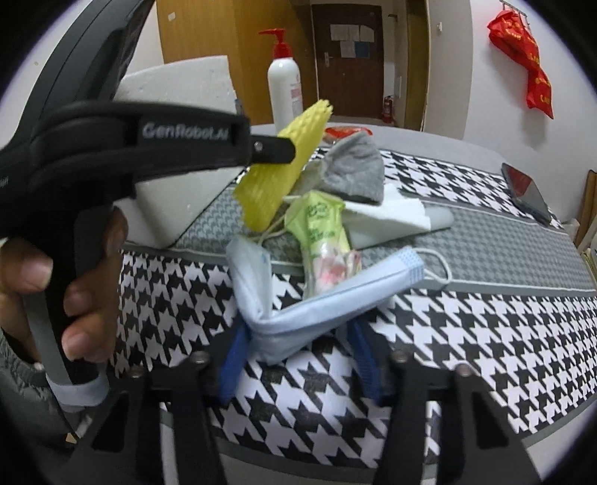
- Could you check which is nearer to the camera, the white tissue near (392, 213) or the folded light-blue face mask near (317, 306)?
- the folded light-blue face mask
- Please tell me the depth of the green packet near (321, 224) as seen from the camera. Answer in millimeters. A rough figure will do.
- approximately 129 mm
- What depth would a depth sensor at the camera report for the grey sock near (355, 172) (millimeters)? A rough figure will do.
- approximately 181 mm
- distance camera the surface at (152, 95)
Answer in millimeters. A rough figure will do.
- approximately 121 mm
- camera to the houndstooth cloth near (466, 328) distance pls
Answer in millimeters. A rough figure will do.
- approximately 115 mm
- Check: the surface at (420, 289) nearer than 320 mm to camera? Yes or no?
- yes
- How far away from the viewer does the surface at (137, 313) sit (millimeters)? A rough figure will do.
- approximately 146 mm
- Which is nearer to us in this shot, the surface at (464, 385) or the surface at (469, 254)?
- the surface at (464, 385)
